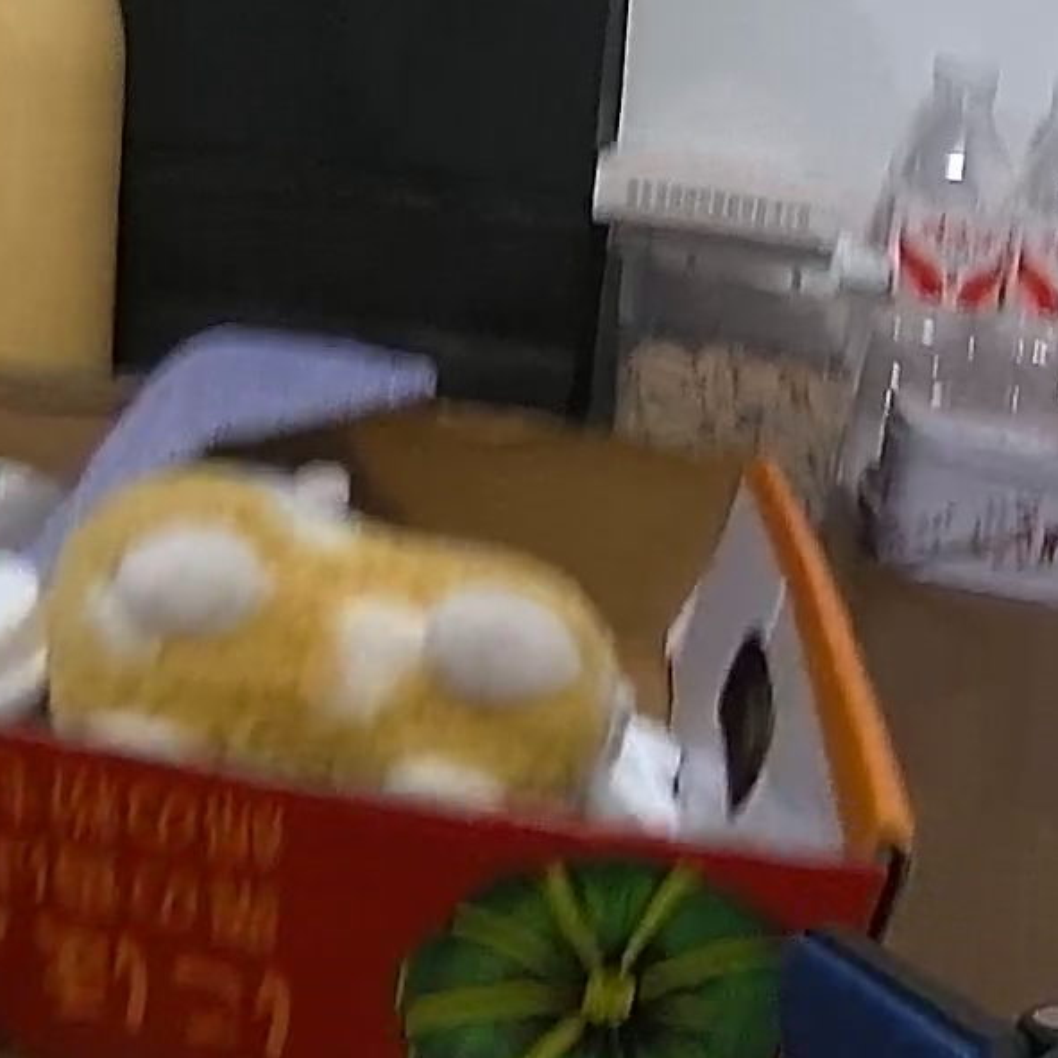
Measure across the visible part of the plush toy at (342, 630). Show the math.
Physical size ≈ 9.7 cm
Edge pixels: (52, 582), (622, 677)
Size in the image = √((622 - 52)² + (677 - 582)²) = 578 px
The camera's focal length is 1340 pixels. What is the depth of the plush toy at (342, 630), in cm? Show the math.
Depth = focal length · physical size / size in the image = 1340 · 9.7 / 578 = 22.5 cm
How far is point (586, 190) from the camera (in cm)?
52.3
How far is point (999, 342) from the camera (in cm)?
55.9
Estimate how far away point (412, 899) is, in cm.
18.7
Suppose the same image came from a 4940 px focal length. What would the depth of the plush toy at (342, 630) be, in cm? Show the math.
Depth = focal length · physical size / size in the image = 4940 · 9.7 / 578 = 82.9 cm
